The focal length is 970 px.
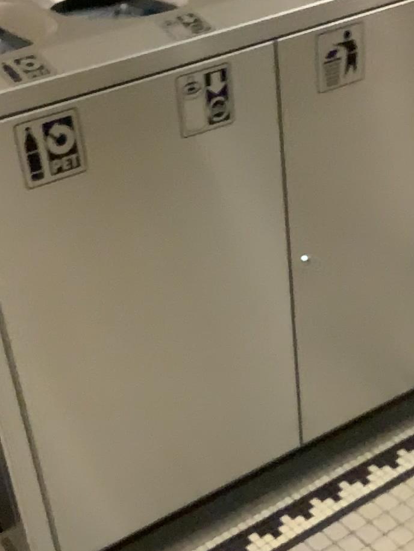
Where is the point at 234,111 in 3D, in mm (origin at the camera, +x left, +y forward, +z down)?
(-44, 1575, -264)

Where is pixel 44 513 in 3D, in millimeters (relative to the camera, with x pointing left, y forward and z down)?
(281, 1665, 412)

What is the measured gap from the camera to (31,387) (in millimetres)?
1562

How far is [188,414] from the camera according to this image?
69.6 inches

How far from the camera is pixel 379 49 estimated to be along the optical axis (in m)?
1.72

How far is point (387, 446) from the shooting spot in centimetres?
214

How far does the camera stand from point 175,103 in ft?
4.96

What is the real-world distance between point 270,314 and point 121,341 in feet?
1.03

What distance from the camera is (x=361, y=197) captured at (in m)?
1.85

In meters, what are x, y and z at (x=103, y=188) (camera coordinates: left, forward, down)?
(0.16, 1.50, -0.13)

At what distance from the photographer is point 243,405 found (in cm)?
184

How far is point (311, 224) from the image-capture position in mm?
1770

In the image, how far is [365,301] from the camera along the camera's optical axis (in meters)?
1.97
